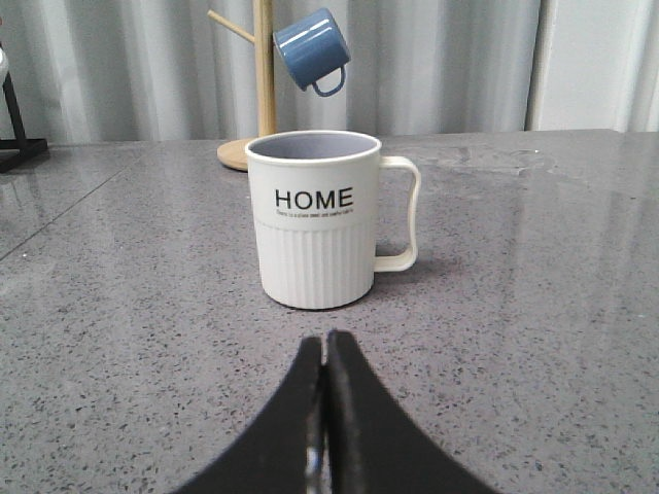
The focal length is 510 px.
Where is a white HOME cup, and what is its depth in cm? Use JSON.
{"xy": [314, 218], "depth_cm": 28.7}
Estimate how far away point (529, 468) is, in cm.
20.3
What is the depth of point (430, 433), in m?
0.220
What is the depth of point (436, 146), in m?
0.682
